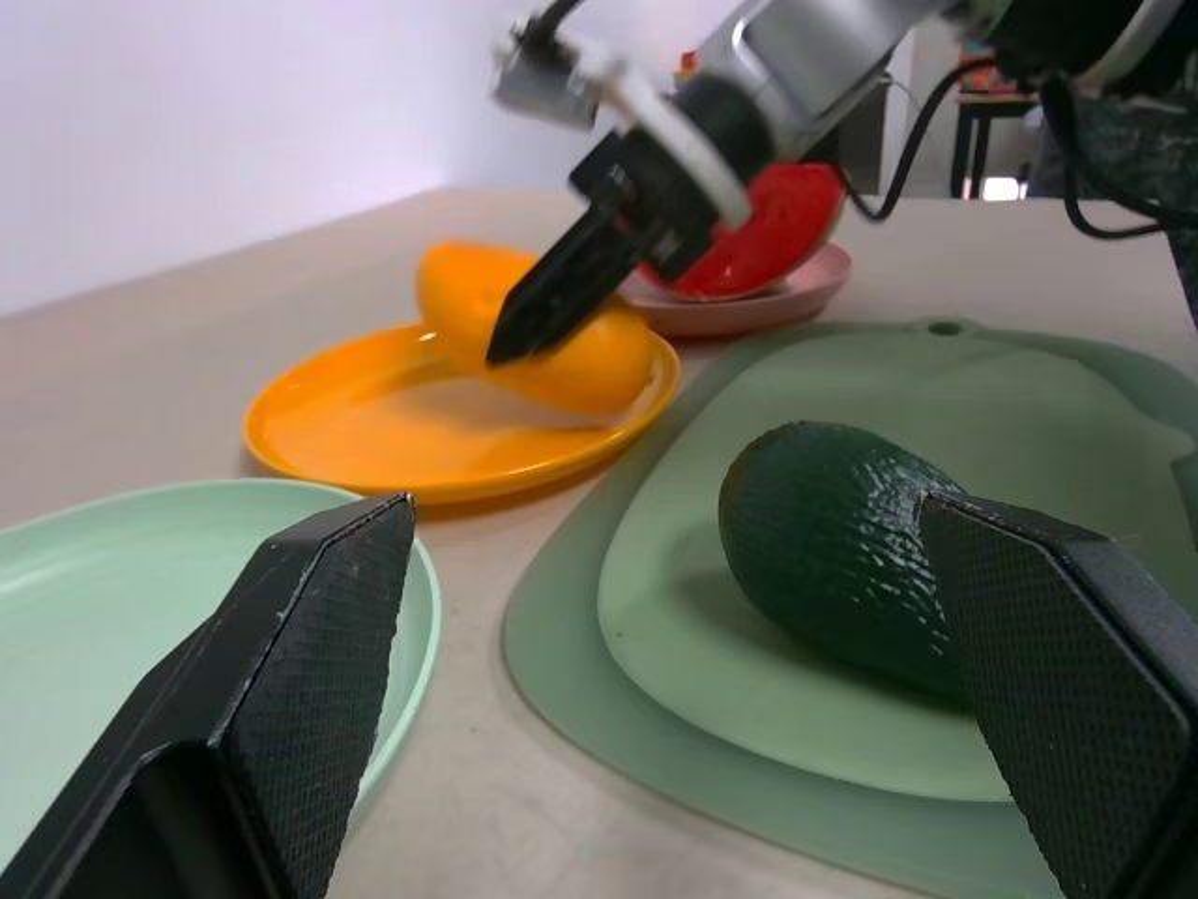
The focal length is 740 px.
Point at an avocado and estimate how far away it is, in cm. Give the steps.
Position in the image: (820, 497)
Edge pixels: (822, 648), (898, 446)
Apparent span = sqrt((898 - 822)**2 + (648 - 446)**2) = 216 px
Physical span ~ 5.3 cm
Depth = focal length * physical span / apparent span = 740 * 5.3 / 216 = 18.2 cm
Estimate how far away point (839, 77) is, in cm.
27.0
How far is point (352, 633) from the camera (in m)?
0.079
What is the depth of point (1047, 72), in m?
0.270
